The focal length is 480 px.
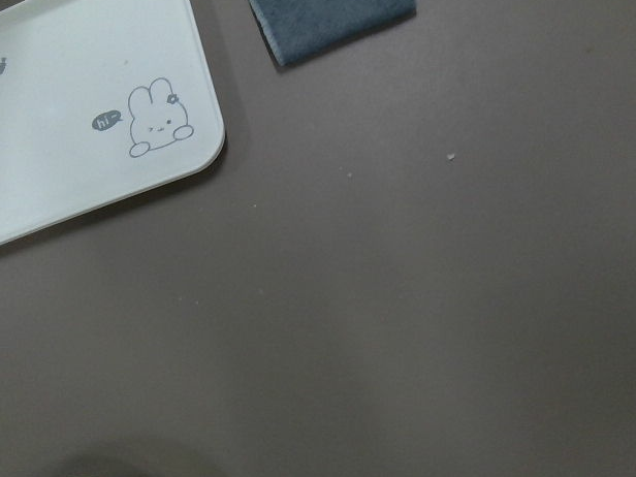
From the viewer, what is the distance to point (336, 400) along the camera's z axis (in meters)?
0.34

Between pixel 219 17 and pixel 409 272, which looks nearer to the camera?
pixel 409 272

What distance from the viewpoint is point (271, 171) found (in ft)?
1.25

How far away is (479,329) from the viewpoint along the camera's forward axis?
0.34 m

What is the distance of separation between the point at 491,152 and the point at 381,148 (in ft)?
0.27

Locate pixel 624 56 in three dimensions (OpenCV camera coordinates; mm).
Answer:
(224, -133, 349)

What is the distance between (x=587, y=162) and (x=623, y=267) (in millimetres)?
77

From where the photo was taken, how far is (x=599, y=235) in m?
0.33

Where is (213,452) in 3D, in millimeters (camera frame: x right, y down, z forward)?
(-78, 159, 354)

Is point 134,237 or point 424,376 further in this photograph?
point 134,237

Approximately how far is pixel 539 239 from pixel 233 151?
24.2 cm

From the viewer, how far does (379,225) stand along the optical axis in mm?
360

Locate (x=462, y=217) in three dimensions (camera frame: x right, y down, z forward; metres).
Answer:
(0.105, -0.016, 0.350)

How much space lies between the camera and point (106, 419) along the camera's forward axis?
373mm

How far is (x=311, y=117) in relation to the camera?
384mm

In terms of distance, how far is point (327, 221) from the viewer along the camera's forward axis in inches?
14.46

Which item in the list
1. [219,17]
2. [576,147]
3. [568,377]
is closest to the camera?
[568,377]

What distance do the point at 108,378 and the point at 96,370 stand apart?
1.3 cm

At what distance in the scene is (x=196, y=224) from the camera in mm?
386

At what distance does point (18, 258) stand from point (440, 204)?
1.171ft

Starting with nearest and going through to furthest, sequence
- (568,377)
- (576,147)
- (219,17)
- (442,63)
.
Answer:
(568,377)
(576,147)
(442,63)
(219,17)

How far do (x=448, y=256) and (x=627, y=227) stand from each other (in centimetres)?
12.1

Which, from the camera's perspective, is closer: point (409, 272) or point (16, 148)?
point (409, 272)
